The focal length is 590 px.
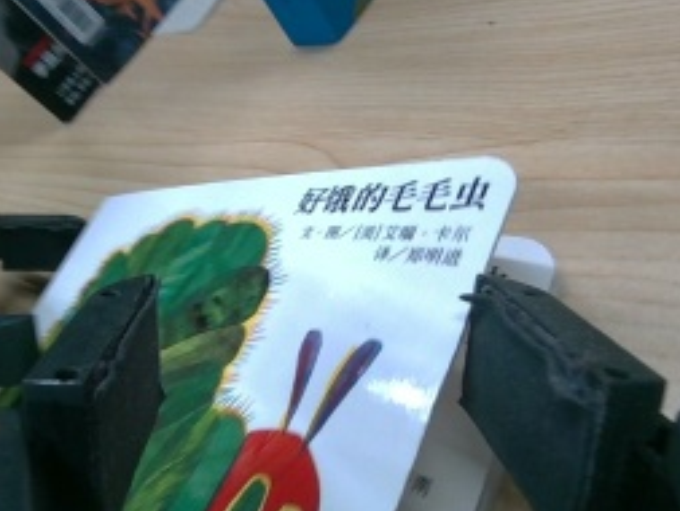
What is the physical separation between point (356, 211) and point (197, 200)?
2.87 inches

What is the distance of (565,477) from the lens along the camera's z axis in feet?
0.239

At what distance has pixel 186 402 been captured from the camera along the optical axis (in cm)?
13.0

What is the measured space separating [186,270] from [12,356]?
0.060 meters

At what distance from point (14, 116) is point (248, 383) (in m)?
0.376

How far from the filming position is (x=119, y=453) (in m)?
0.070

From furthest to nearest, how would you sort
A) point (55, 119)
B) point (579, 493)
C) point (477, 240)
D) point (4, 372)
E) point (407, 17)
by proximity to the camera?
point (55, 119), point (407, 17), point (4, 372), point (477, 240), point (579, 493)

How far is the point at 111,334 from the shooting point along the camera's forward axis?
7.2 cm

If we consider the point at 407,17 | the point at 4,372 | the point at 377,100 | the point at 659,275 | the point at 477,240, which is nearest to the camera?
the point at 477,240

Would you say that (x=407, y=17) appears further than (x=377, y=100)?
Yes

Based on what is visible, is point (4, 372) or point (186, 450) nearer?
point (186, 450)

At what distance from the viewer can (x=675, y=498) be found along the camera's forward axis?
0.210 feet

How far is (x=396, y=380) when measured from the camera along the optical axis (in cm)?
9.6

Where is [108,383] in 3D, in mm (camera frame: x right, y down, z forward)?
(-28, 15, 66)

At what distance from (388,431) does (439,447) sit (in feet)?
0.101

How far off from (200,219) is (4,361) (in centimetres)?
7.5

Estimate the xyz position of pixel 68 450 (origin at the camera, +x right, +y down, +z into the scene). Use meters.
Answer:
(-0.031, 0.022, 0.062)

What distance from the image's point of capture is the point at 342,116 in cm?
21.6

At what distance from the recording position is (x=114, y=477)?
6.8 centimetres

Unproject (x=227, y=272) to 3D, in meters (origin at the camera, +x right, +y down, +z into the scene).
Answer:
(-0.031, 0.005, 0.157)

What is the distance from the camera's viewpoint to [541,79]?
0.182 m

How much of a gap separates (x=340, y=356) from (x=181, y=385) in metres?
0.050

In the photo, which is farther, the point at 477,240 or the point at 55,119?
the point at 55,119
